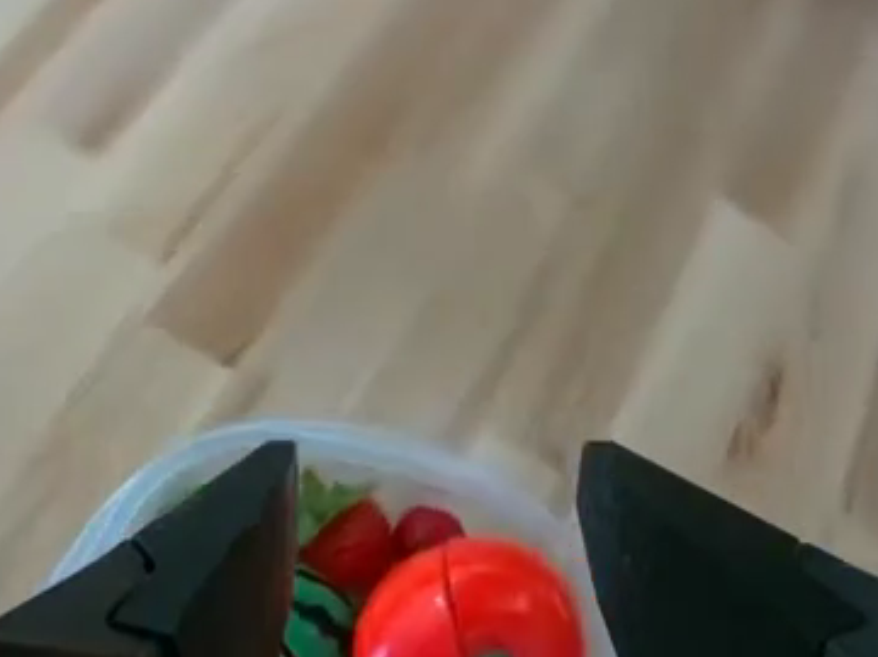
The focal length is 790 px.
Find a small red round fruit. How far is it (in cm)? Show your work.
Pixel: (465, 629)
Endpoints: (356, 654), (582, 654)
Size in the image = 582 - 356 = 226 px
Real size ≈ 5.7 cm
Distance from the camera = focal length × real size / size in the image = 790 × 5.7 / 226 = 19.9 cm
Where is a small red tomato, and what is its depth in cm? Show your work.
Pixel: (429, 524)
Endpoints: (396, 537), (452, 516)
Size in the image = √((452 - 396)² + (537 - 516)²) = 60 px
Real size ≈ 1.9 cm
Distance from the camera = focal length × real size / size in the image = 790 × 1.9 / 60 = 25.0 cm
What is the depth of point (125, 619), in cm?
6.0
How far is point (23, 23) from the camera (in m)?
0.32
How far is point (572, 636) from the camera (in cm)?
19.0
